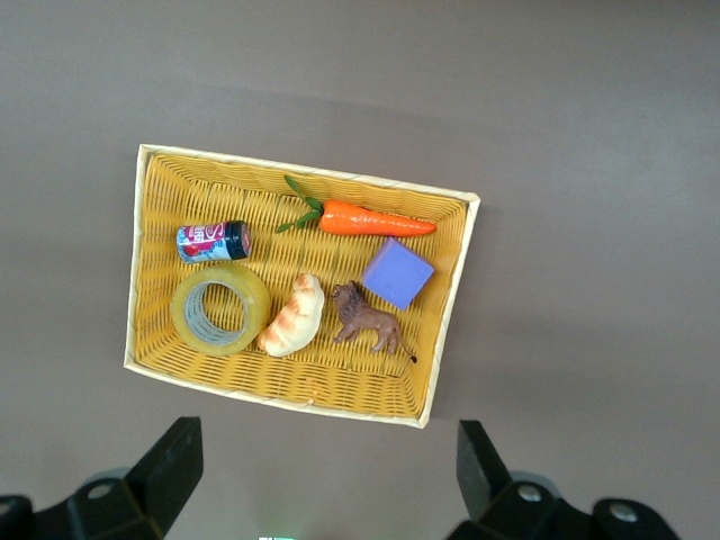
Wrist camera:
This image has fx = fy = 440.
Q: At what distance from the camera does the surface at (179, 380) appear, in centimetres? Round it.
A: Approximately 54 cm.
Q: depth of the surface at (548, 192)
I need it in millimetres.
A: 544 mm.
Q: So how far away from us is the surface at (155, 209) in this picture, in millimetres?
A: The surface at (155, 209) sits about 522 mm away.
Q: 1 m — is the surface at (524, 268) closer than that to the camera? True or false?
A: true
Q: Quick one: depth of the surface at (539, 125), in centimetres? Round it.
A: About 53 cm.
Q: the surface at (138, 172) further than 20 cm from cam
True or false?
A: true
